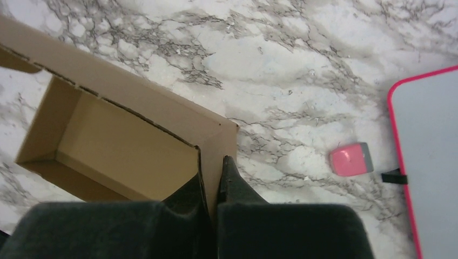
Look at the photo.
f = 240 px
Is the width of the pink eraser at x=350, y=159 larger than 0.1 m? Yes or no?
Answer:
no
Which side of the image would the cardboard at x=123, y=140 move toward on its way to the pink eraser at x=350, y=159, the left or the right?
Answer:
right
